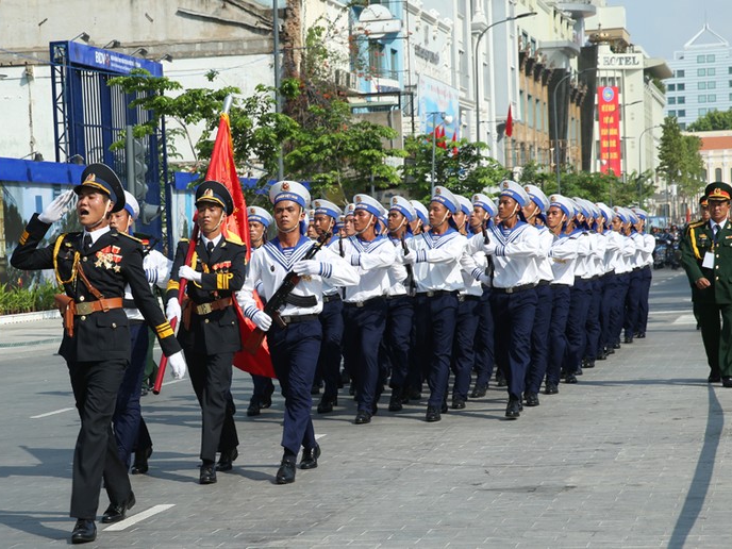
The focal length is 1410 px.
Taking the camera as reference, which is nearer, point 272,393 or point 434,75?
point 272,393

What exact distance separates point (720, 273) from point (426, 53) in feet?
152

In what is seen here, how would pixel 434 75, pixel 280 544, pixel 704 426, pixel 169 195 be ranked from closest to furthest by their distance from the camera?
pixel 280 544
pixel 704 426
pixel 169 195
pixel 434 75

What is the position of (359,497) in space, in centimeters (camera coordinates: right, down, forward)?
(-4, 139, 874)

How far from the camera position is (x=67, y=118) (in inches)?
1593

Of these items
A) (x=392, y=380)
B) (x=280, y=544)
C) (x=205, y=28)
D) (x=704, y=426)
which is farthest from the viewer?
(x=205, y=28)

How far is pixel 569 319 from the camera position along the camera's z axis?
16.3 meters

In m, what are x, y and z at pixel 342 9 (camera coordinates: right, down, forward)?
(-0.87, -9.65, 51.12)

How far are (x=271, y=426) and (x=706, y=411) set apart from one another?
3.84 meters

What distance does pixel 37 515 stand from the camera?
27.9ft

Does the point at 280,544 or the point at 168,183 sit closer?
the point at 280,544

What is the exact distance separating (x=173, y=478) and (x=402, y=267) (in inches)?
166

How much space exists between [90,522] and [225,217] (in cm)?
276

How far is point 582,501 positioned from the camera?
27.3ft

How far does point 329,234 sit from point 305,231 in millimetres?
2552

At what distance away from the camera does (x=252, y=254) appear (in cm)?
1030

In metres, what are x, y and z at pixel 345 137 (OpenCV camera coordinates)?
(-0.50, -3.28, 33.75)

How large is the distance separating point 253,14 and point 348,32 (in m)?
5.62

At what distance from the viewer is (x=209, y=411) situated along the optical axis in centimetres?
932

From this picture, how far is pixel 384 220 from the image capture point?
45.8 ft

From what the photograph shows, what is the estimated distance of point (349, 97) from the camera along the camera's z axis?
4894 centimetres

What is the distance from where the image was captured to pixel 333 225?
14726mm

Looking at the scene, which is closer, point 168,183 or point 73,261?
point 73,261
